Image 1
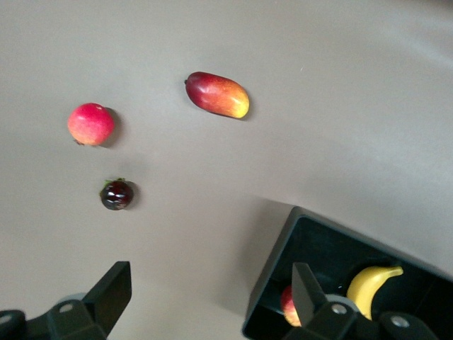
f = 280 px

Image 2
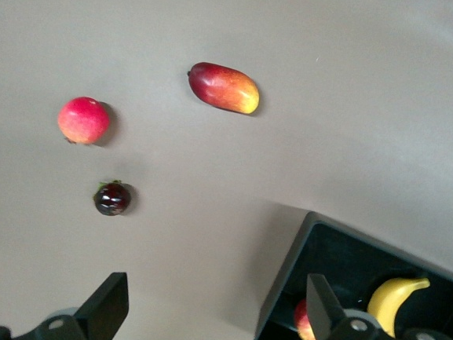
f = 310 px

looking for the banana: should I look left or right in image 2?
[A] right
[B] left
[A] right

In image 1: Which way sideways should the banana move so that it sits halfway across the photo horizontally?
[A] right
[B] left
[B] left

